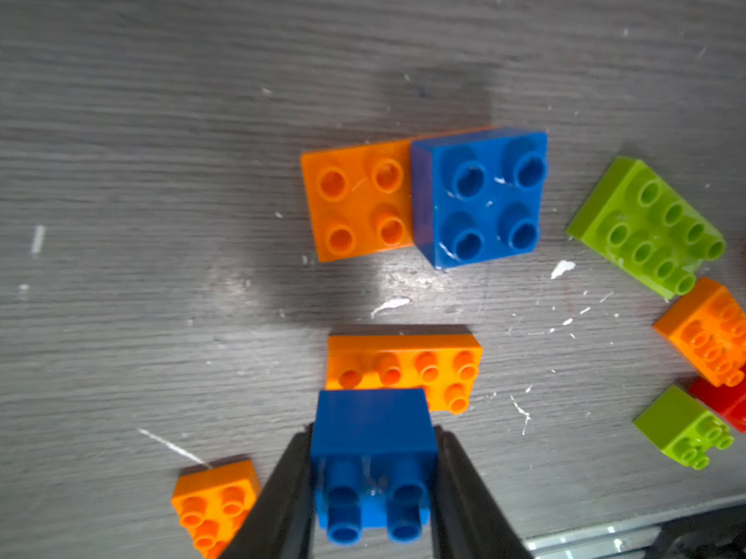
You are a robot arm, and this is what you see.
Prompt: Is the blue brick at column 372, row 416 positioned less than 5 centimeters from the arm's fingertips? Yes or no?
Response: yes

Prompt: Is the orange brick at column 402, row 365 positioned less than 5 centimeters from the arm's fingertips? Yes or no?
Response: yes

